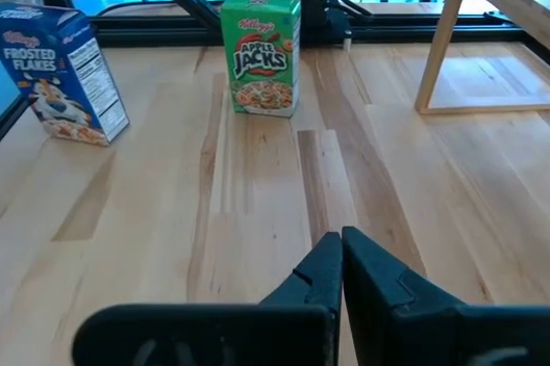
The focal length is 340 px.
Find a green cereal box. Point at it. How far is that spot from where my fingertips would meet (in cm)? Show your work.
Where the fingertips would meet: pixel (342, 239), depth ≈ 10.9 cm
Green cereal box: pixel (258, 16), depth ≈ 32.4 cm
Ahead = object depth − fingertip depth = 32.4 − 10.9 = 21.5 cm
Right of the fingertips ≈ -6.0 cm
Down from the fingertips ≈ -17.9 cm
Distance = √(ahead² + right² + down²) = √(21.5² + (-6.0)² + (-17.9)²) = 28.6 cm
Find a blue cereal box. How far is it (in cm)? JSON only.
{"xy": [41, 35], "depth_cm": 27.7}
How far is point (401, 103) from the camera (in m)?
0.44
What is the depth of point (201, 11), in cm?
49.1
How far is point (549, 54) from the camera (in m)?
0.54
